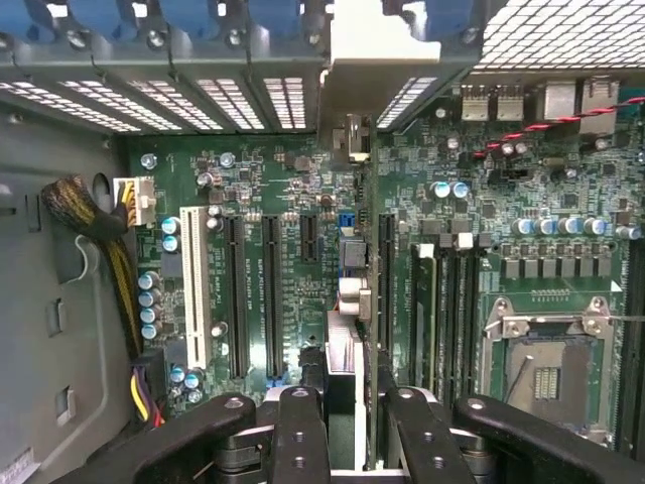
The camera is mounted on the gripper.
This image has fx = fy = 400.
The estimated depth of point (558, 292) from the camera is 22 cm.
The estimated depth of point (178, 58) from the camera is 10 cm.
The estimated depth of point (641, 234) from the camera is 22 cm.
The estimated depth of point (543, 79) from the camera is 18 cm.
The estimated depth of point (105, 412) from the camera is 20 cm.
